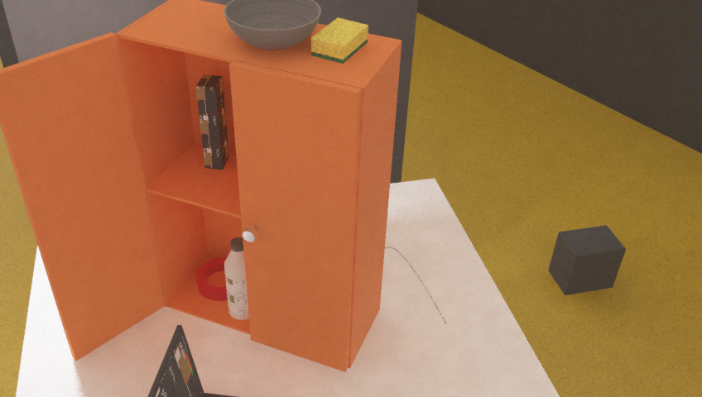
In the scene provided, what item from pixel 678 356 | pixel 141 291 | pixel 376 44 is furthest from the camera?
pixel 678 356

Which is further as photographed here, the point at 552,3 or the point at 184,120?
the point at 552,3

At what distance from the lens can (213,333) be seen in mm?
1498

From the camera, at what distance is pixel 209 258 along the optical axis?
65.83 inches

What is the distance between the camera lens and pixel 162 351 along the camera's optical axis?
1457 mm

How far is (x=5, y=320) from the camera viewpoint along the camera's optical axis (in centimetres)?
257.3

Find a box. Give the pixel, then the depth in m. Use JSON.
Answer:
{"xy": [213, 121], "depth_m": 1.348}

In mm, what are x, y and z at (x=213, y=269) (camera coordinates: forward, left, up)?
(1627, 310, -160)

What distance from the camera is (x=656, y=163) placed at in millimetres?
3512

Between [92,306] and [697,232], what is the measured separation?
2624 millimetres

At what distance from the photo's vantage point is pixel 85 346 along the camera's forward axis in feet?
4.69

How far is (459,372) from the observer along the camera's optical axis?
143.9cm

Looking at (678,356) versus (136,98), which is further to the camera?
(678,356)

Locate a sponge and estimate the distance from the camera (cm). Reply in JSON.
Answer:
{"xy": [339, 40], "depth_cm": 110.5}

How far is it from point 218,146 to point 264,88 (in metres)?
0.31

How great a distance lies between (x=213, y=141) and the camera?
4.518ft

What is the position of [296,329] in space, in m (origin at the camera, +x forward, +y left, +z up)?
(1.407, 0.106, -0.257)

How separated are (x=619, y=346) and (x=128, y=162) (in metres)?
1.96

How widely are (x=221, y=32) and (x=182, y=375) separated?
59.4 centimetres
